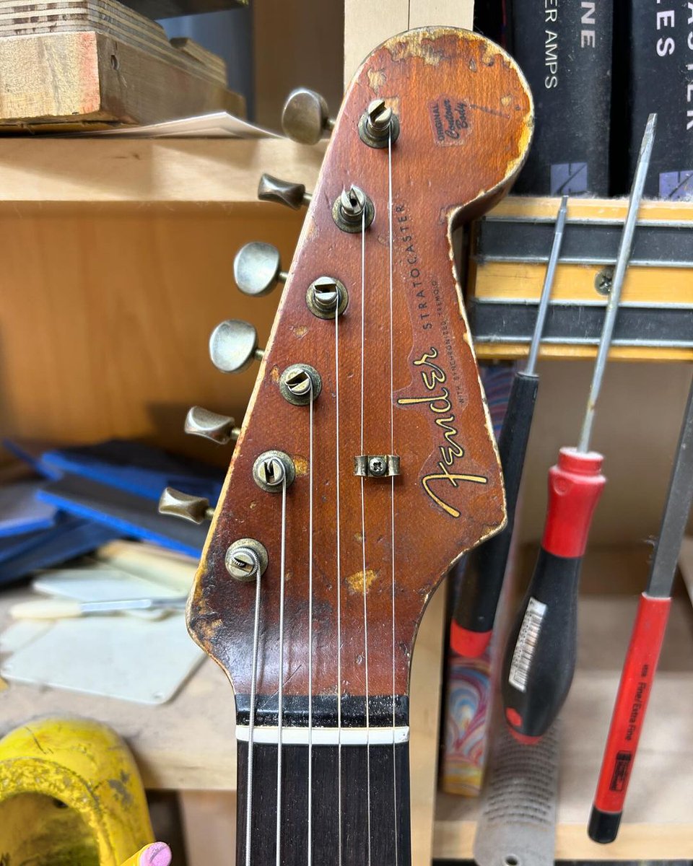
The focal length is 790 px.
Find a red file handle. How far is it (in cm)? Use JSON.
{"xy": [629, 715], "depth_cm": 26.1}
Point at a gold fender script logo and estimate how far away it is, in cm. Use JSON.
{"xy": [447, 427], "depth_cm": 21.9}
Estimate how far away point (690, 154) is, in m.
0.237
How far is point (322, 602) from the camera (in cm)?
22.4
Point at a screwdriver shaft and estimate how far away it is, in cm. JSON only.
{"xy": [616, 281], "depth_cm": 22.7}
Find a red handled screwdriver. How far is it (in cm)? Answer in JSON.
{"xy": [567, 538], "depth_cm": 24.2}
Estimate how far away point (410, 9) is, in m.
0.213
